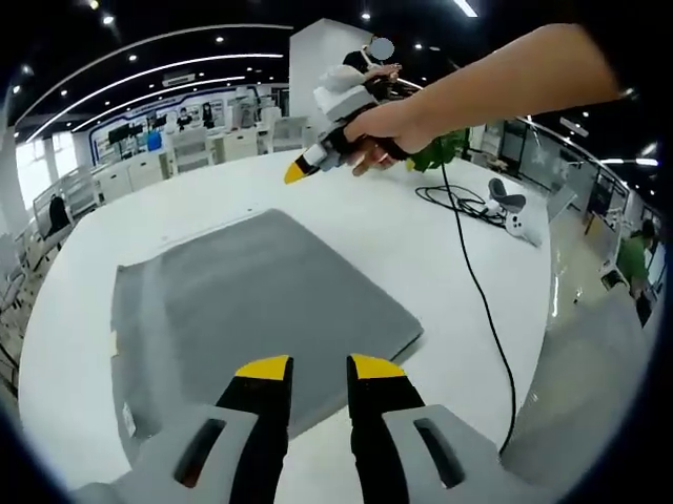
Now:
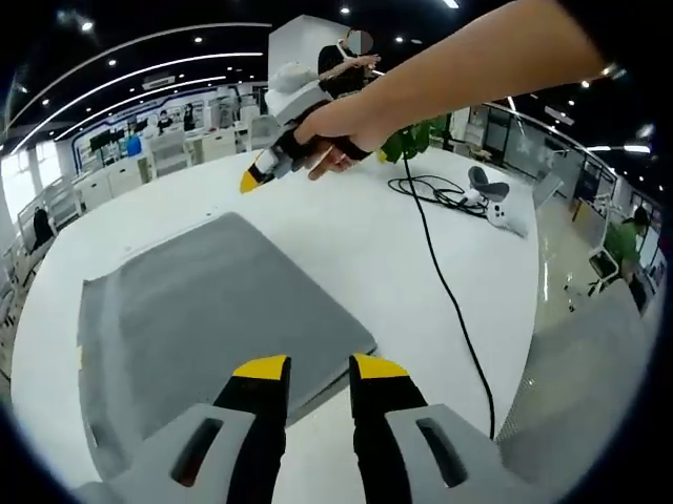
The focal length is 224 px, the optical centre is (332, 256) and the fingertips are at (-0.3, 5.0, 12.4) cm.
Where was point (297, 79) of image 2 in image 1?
[347, 80]
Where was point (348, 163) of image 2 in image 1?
[390, 162]
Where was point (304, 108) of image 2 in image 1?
[354, 108]
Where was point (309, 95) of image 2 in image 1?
[358, 96]
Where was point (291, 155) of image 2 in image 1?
[339, 151]
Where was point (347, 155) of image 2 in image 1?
[389, 155]
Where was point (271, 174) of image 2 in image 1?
[318, 167]
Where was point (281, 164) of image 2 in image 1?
[328, 158]
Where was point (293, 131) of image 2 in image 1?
[343, 129]
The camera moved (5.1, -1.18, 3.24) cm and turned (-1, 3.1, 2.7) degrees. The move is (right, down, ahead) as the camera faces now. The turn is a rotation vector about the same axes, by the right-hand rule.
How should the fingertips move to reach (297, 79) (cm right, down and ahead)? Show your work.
In image 1: (347, 80)
Lens distortion: too large to triangulate
Estimated depth ≈ 19.6 cm
Right of the camera ≈ -4.1 cm
Down from the camera ≈ -20.6 cm
Offset = (right, down, depth) - fingertips = (-4.1, -20.6, 19.6) - (-0.3, 5.0, 12.4) = (-3.8, -25.6, 7.2) cm
If I closed now, would that point be between the fingertips? no
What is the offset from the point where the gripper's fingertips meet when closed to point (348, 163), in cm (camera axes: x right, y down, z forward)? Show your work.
In image 1: (390, 162)
Lens distortion: too large to triangulate
Estimated depth ≈ 28.0 cm
Right of the camera ≈ 2.2 cm
Down from the camera ≈ -12.5 cm
Offset = (right, down, depth) - fingertips = (2.2, -12.5, 28.0) - (-0.3, 5.0, 12.4) = (2.5, -17.5, 15.6) cm
If I closed now, would that point be between the fingertips? no
